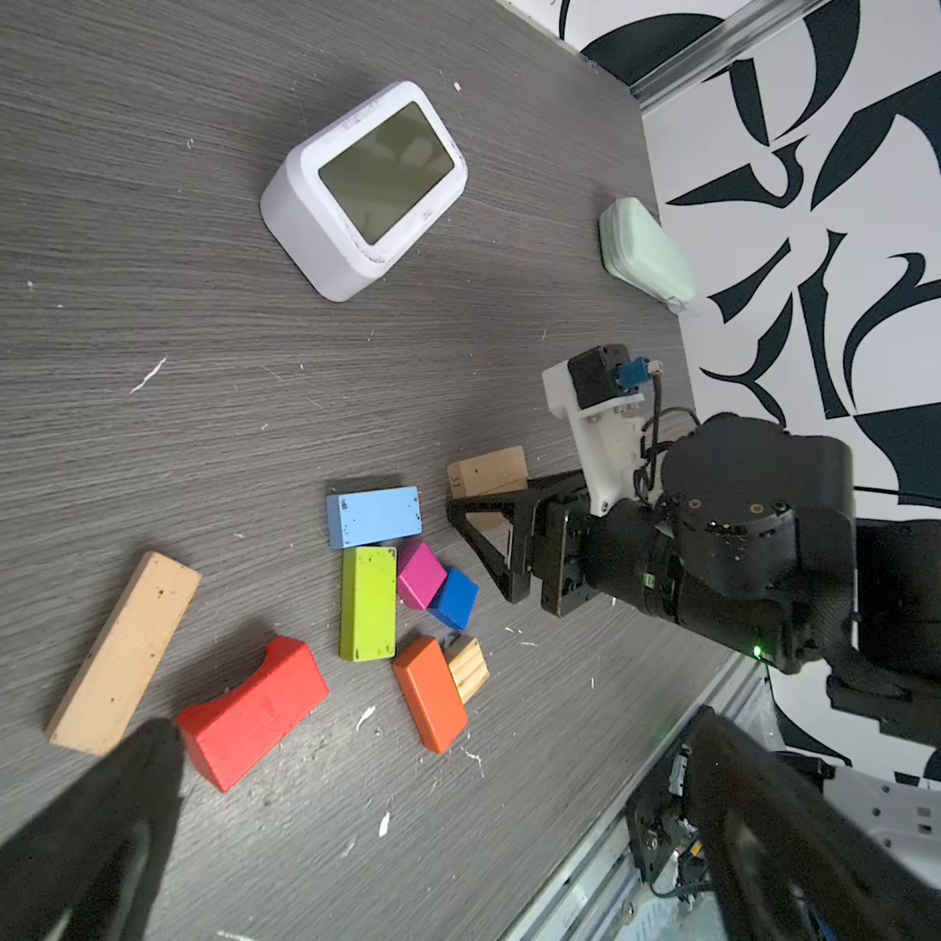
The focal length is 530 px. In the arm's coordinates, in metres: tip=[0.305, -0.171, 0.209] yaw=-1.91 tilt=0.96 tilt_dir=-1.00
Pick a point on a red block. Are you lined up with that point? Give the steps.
Red block: at (236, 727)
Spot straight below the gripper: (146, 657)
Error right in the image ≈ 0.037 m
Error up in the image ≈ -0.028 m
Image right, in the arm's axes = (cos(yaw), sin(yaw)) = (cos(-1.91), sin(-1.91)) = (-0.333, -0.943)
Image up, in the arm's axes = (-sin(yaw), cos(yaw)) = (0.943, -0.333)
Move = error right × image right + error up × image up = 0.037 × (-0.333, -0.943) + (-0.028) × (0.943, -0.333) = (-0.039, -0.026) m
Target = tip + move = (0.305, -0.171) + (-0.039, -0.026) = (0.266, -0.197) m
Distance to move = √((-0.039)² + (-0.026)²) = 0.047 m
Lined up (within 0.02 m)? 0.047 ≥ 0.02, so no
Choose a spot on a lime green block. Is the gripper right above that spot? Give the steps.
Lime green block: at (367, 641)
Spot straight below the gripper: (146, 657)
Error right in the image ≈ 0.116 m
Error up in the image ≈ -0.001 m
Image right, in the arm's axes = (cos(yaw), sin(yaw)) = (cos(-1.91), sin(-1.91)) = (-0.333, -0.943)
Image up, in the arm's axes = (-sin(yaw), cos(yaw)) = (0.943, -0.333)
Move = error right × image right + error up × image up = 0.116 × (-0.333, -0.943) + (-0.001) × (0.943, -0.333) = (-0.040, -0.109) m
Target = tip + move = (0.305, -0.171) + (-0.040, -0.109) = (0.265, -0.280) m
Distance to move = √((-0.040)² + (-0.109)²) = 0.116 m
Lined up (within 0.02 m)? 0.116 ≥ 0.02, so no
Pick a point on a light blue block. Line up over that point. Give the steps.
Light blue block: at (377, 514)
Spot straight below the gripper: (146, 657)
Error right in the image ≈ 0.119 m
Error up in the image ≈ 0.068 m
Image right, in the arm's axes = (cos(yaw), sin(yaw)) = (cos(-1.91), sin(-1.91)) = (-0.333, -0.943)
Image up, in the arm's axes = (-sin(yaw), cos(yaw)) = (0.943, -0.333)
Move = error right × image right + error up × image up = 0.119 × (-0.333, -0.943) + 0.068 × (0.943, -0.333) = (0.024, -0.135) m
Target = tip + move = (0.305, -0.171) + (0.024, -0.135) = (0.329, -0.306) m
Distance to move = √(0.024² + (-0.135)²) = 0.137 m
Lined up to begin with (within 0.02 m)? 0.137 ≥ 0.02, so no
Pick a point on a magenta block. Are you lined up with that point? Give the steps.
Magenta block: at (419, 573)
Spot straight below the gripper: (146, 657)
Error right in the image ≈ 0.155 m
Error up in the image ≈ 0.036 m
Image right, in the arm's axes = (cos(yaw), sin(yaw)) = (cos(-1.91), sin(-1.91)) = (-0.333, -0.943)
Image up, in the arm's axes = (-sin(yaw), cos(yaw)) = (0.943, -0.333)
Move = error right × image right + error up × image up = 0.155 × (-0.333, -0.943) + 0.036 × (0.943, -0.333) = (-0.018, -0.158) m
Target = tip + move = (0.305, -0.171) + (-0.018, -0.158) = (0.287, -0.329) m
Distance to move = √((-0.018)² + (-0.158)²) = 0.159 m
Lined up (within 0.02 m)? 0.159 ≥ 0.02, so no
